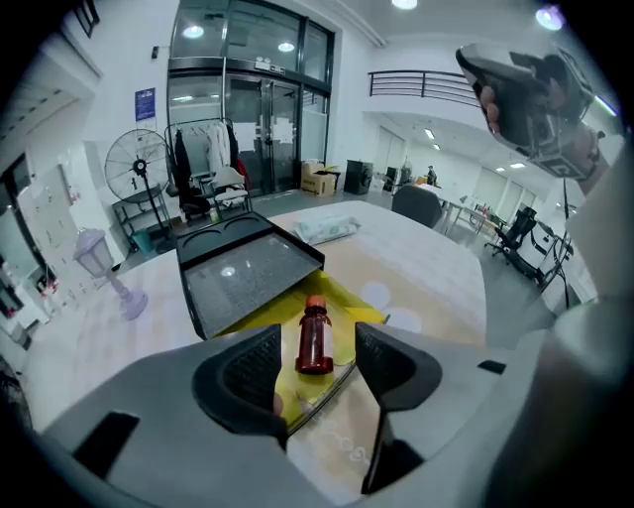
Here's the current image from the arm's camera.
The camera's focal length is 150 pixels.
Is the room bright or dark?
Brightly lit
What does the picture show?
A wide-angle view shows a gripper with its two dark fingers on either side of a small bottle on a table in a bright indoor space.
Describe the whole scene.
A gripper reaches over a table holding a small brown bottle with an orange-red cap, a dark tray, something yellow and a small lantern-shaped object. Behind it is a large white room with glass doors, a standing fan, a clothes rack, cardboard boxes and office chairs. A railing runs along an upper level.
please estimate depth for the spot at pixel <254, 188>
Report lengths in meters.
~3.184 m
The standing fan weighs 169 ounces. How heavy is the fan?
The fan weighs 169 ounces.
Of the small bottle at <314, 347> and the spot at pixel <247, 265>, is the latter farther from the camera?
yes
